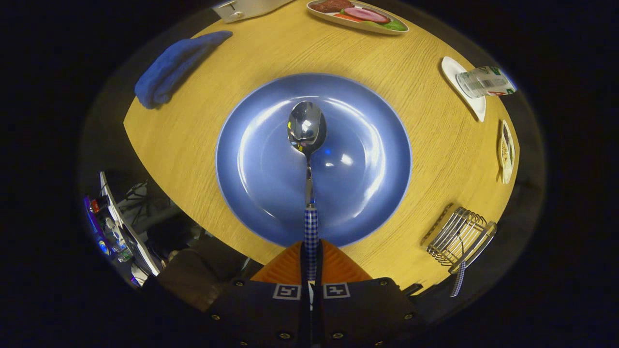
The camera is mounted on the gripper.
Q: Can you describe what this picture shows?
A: A gripper holds a spoon with a checkered handle above a blue plate on a wooden table, with a blue cloth, a wire rack and several other dishes around it.
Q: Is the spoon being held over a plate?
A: Yes, over a blue plate.
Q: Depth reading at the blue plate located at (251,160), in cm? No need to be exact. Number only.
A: 16
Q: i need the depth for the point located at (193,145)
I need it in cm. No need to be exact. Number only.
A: 17
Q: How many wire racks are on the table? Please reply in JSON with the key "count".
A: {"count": 1}
